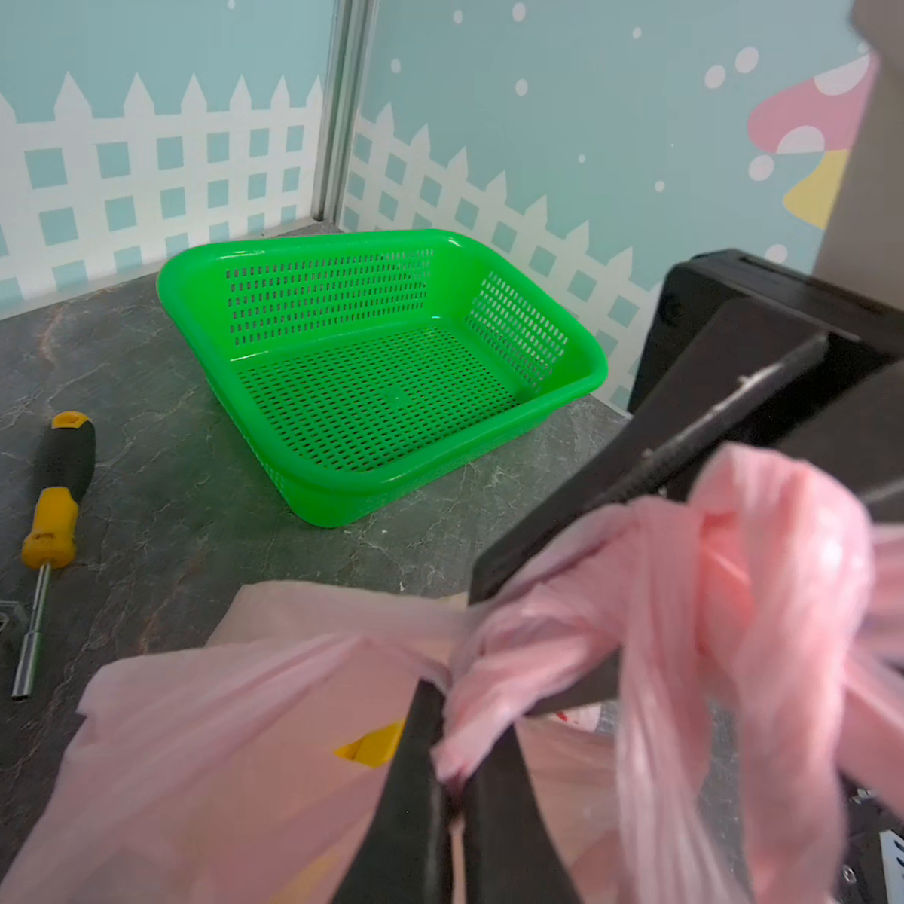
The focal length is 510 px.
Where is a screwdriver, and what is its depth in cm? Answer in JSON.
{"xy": [65, 453], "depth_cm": 34.2}
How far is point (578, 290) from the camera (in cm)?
66.1
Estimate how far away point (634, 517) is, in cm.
7.4
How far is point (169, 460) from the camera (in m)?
0.396
